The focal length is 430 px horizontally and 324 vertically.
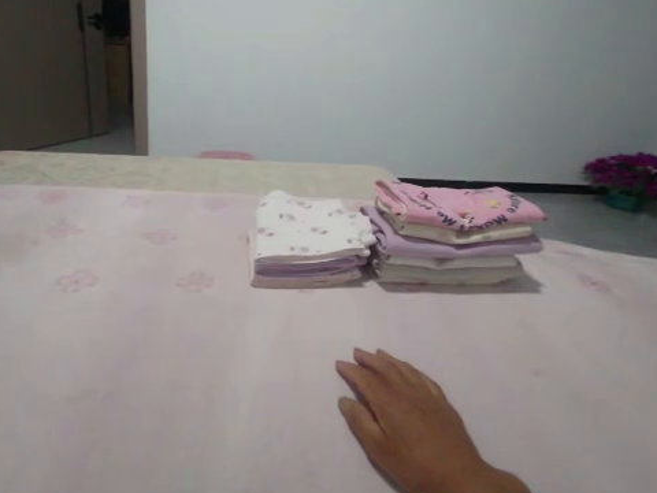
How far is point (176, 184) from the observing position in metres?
0.87

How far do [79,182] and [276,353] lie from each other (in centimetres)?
65.5

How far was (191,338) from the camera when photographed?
50.2cm

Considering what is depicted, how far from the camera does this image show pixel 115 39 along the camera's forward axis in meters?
2.17

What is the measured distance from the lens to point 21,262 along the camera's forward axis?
0.58 metres

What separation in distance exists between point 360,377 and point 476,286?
0.29 meters

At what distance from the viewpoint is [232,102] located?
180.4 cm

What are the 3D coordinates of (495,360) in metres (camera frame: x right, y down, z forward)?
(0.178, 0.154, 0.534)

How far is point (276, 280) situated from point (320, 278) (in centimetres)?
6.0

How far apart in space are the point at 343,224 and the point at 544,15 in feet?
5.98

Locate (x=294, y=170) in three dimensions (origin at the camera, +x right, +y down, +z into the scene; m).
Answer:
(-0.084, -0.249, 1.037)

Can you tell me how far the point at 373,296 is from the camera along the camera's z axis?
0.62 metres

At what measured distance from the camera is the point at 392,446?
1.313ft

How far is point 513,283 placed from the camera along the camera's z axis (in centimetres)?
68.6

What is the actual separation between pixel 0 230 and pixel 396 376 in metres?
0.63

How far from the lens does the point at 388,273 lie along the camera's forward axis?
2.061 feet

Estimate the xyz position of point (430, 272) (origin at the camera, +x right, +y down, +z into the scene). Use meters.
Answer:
(0.138, 0.042, 0.634)

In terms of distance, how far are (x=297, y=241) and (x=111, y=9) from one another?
2.59 m
